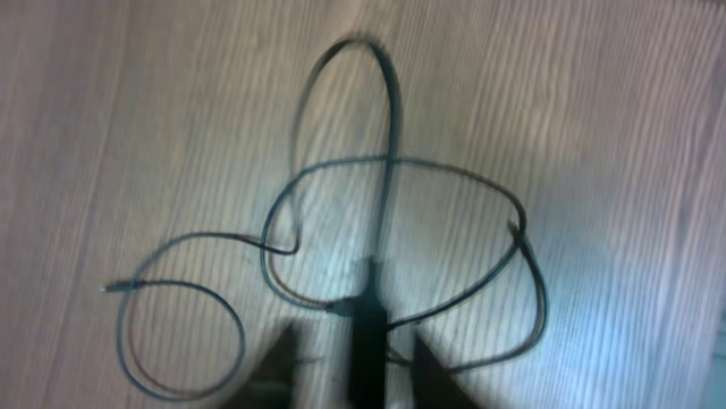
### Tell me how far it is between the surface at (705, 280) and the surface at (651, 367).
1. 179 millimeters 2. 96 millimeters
2

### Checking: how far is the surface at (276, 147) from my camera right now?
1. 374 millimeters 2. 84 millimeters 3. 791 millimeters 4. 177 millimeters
1

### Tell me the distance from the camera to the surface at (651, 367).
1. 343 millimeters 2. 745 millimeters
1

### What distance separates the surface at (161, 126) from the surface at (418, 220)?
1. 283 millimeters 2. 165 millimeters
1

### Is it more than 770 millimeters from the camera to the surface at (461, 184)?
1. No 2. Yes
1

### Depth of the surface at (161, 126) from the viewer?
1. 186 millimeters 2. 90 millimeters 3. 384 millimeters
3

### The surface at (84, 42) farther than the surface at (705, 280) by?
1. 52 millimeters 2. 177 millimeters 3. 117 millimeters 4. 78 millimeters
1

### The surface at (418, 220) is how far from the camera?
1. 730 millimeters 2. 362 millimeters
2

